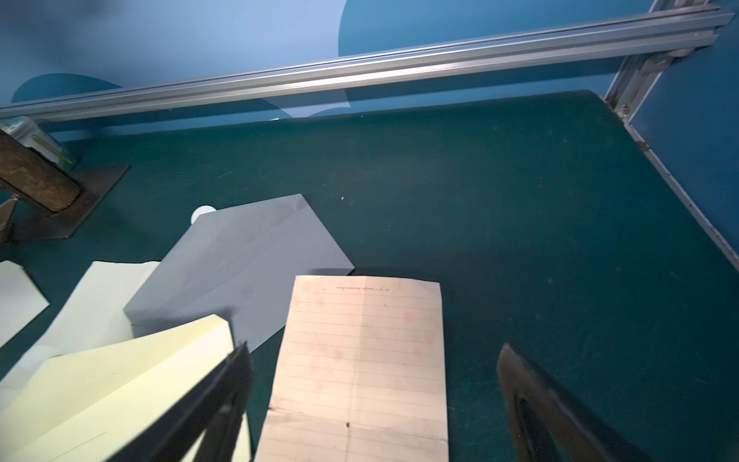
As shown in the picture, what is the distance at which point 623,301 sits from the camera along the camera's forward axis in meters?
0.222

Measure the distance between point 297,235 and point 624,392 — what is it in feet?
1.045

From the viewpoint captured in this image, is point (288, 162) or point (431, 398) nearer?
point (431, 398)

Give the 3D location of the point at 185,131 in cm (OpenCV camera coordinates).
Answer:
(-37.4, -16.0, 52.6)

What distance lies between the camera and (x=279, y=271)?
29.3 cm

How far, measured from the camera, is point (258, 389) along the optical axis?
227mm

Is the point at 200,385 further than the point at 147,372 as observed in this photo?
No

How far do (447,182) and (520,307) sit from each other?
6.23 inches

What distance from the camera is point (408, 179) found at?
0.348 metres

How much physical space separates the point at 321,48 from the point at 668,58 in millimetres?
446

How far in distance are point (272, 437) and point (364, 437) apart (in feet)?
0.241

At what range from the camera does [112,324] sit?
0.285m

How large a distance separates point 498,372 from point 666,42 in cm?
42.7

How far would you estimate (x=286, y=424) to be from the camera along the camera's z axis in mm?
207

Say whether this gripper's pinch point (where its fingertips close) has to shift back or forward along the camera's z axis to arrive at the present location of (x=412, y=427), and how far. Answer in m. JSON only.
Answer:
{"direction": "forward", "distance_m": 0.099}

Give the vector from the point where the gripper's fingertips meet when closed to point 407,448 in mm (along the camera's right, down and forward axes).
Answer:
(26, 106, 92)

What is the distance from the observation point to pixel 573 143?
13.27 inches

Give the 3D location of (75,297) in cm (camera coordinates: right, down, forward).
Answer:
(-35.7, 9.2, 31.5)

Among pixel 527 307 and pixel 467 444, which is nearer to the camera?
pixel 467 444

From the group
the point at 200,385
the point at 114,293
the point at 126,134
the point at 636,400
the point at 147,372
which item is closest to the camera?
the point at 200,385

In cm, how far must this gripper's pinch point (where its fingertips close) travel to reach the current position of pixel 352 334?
15.4

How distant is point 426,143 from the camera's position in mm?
383

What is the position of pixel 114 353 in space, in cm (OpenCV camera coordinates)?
(-22.3, 11.2, 22.6)

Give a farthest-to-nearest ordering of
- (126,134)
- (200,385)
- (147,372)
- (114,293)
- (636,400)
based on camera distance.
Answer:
(126,134)
(114,293)
(147,372)
(636,400)
(200,385)

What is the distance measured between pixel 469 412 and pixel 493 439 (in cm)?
1.9

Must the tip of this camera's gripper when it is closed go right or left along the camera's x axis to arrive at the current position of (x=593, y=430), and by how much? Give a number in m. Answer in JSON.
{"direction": "right", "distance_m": 0.048}

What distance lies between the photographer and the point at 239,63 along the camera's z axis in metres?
0.426
